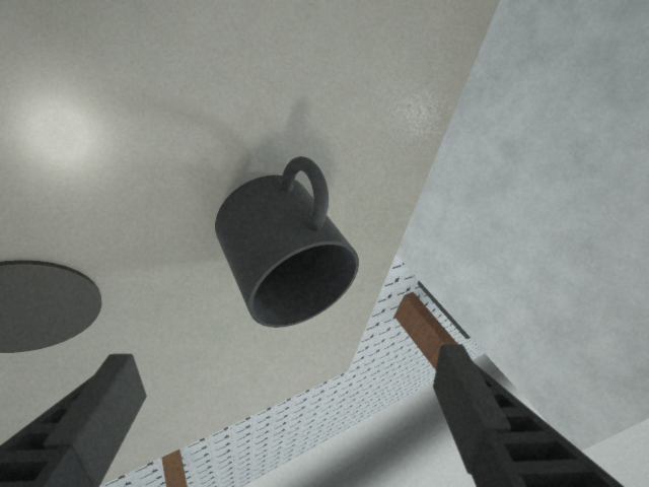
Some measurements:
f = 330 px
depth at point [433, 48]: 10.4 inches
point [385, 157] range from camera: 12.6 inches
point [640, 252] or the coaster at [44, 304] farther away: point [640, 252]
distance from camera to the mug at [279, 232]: 8.8 inches
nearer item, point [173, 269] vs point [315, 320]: point [173, 269]
